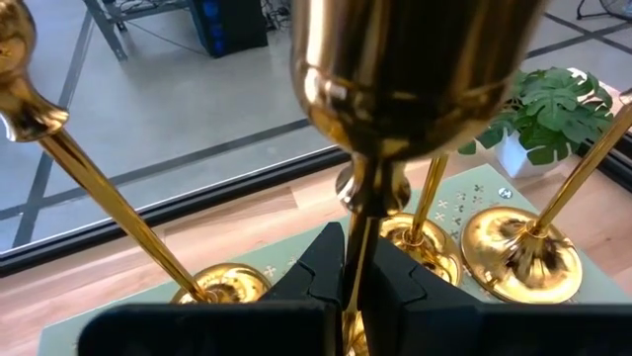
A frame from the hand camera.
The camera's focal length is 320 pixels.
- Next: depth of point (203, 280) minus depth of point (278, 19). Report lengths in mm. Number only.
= -2736
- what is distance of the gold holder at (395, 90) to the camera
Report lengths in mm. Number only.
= 53
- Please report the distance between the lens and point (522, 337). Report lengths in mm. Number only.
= 36
